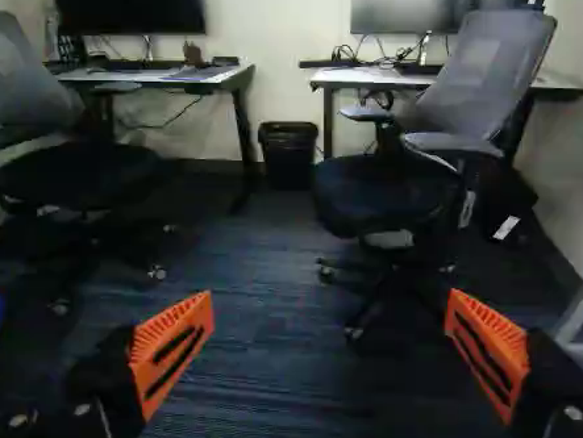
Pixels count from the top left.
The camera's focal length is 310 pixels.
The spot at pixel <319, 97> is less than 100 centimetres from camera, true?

no

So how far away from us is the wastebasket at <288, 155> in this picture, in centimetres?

208.9 centimetres

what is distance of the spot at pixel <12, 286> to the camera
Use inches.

60.0 inches

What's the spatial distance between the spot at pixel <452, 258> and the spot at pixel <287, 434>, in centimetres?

107.6 centimetres

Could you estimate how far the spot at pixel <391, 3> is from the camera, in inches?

64.0 inches

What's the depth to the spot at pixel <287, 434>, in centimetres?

92.0 centimetres

